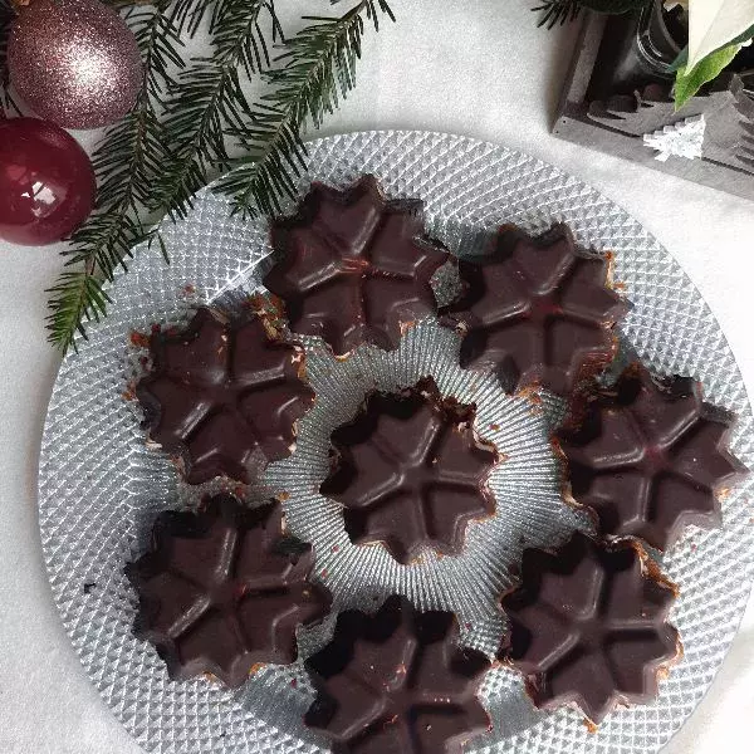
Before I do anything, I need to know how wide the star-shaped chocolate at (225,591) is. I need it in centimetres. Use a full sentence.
To fit around the star-shaped chocolate at (225,591), the fingers should spread 7.4 centimetres.
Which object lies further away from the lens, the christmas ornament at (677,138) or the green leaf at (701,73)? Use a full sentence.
Comparing how far the christmas ornament at (677,138) and the green leaf at (701,73) are from the camera, the farther is the christmas ornament.
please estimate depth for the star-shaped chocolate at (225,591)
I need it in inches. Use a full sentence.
The camera sees the star-shaped chocolate at (225,591) at a depth of 20.6 inches.
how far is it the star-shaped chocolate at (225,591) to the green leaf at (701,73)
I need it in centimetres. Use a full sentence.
distance from the star-shaped chocolate at (225,591) to the green leaf at (701,73) is roughly 28.1 centimetres
